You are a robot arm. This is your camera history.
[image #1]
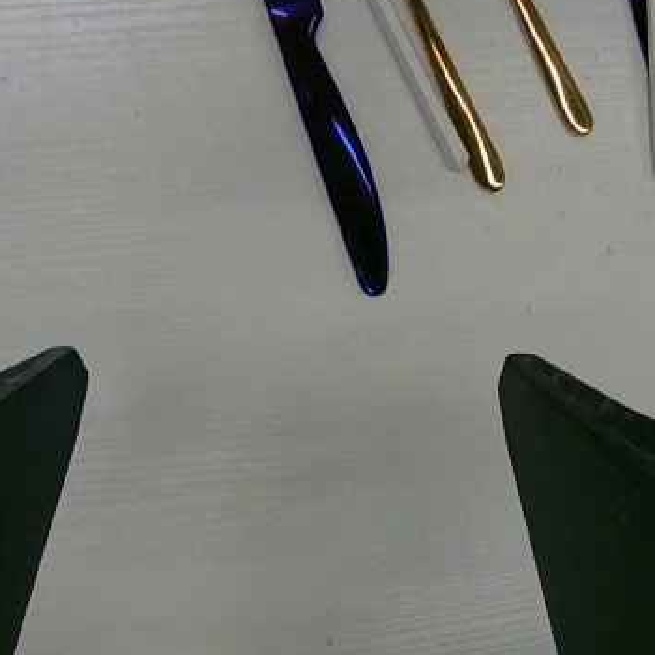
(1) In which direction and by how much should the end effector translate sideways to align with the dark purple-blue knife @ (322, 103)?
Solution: Right: 0.006 metres.
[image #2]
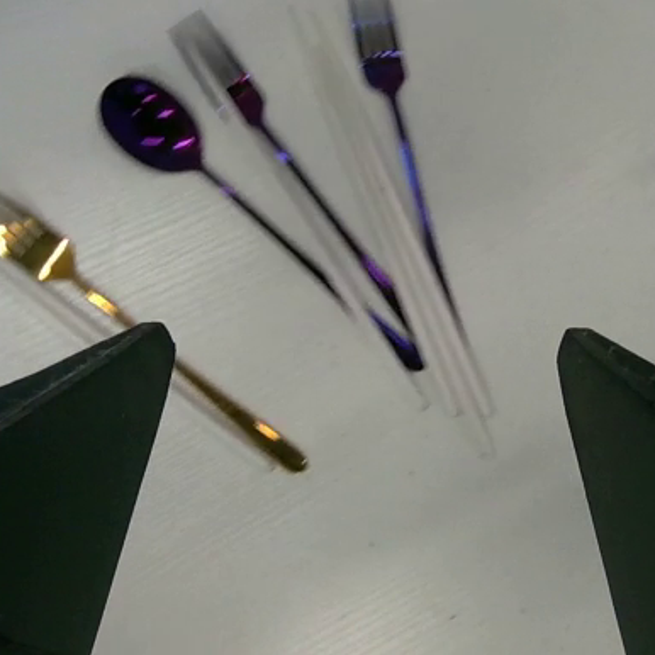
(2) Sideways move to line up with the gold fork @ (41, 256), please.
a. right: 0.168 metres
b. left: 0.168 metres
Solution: b
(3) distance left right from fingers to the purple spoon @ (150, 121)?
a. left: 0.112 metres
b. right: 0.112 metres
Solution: a
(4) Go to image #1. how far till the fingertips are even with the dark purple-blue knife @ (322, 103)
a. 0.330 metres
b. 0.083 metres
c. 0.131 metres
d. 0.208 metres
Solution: c
